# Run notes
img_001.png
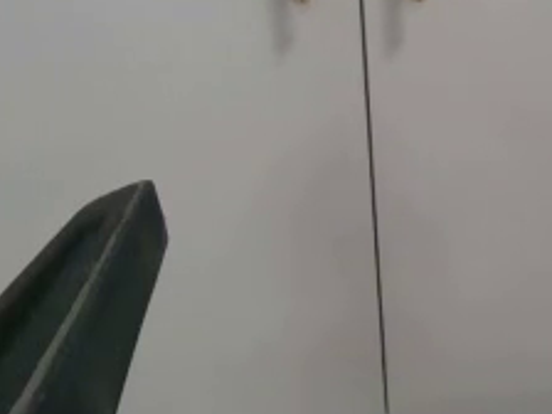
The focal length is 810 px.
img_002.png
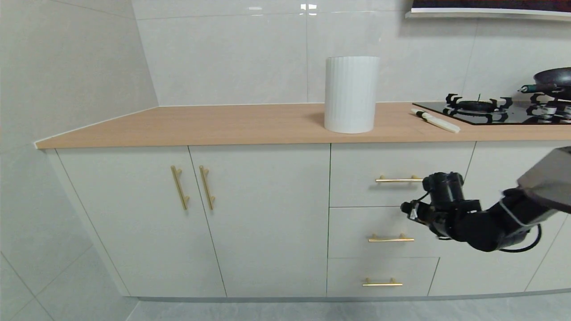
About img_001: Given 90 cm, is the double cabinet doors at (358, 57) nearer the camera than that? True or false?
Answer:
True.
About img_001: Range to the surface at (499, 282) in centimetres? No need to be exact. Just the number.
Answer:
70
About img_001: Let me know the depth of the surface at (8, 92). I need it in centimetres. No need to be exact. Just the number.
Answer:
65
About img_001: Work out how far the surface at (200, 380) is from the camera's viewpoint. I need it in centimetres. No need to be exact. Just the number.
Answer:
81
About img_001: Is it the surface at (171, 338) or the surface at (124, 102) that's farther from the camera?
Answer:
surface at (171, 338)
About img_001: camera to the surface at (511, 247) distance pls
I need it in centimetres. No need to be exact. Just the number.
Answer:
67
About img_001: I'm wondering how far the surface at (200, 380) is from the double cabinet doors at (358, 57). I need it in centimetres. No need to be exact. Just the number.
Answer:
38
